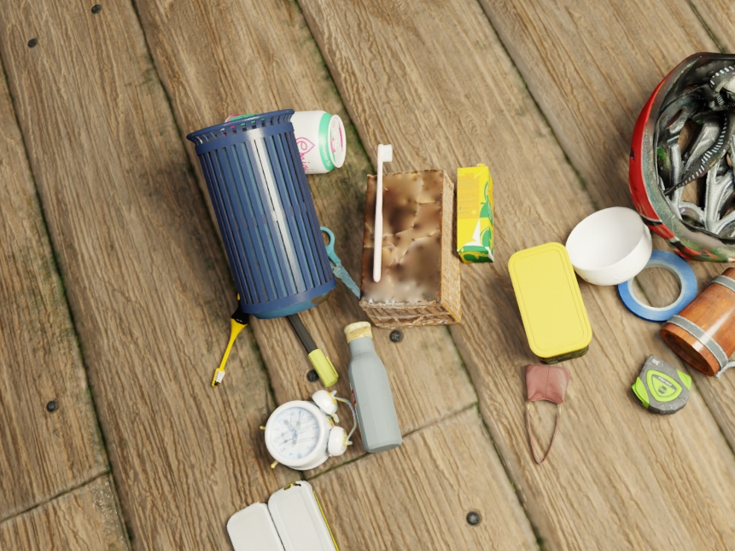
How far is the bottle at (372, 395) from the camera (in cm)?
99.8
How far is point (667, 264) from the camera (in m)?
0.974
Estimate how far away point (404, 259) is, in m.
0.960
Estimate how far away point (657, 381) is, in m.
0.921
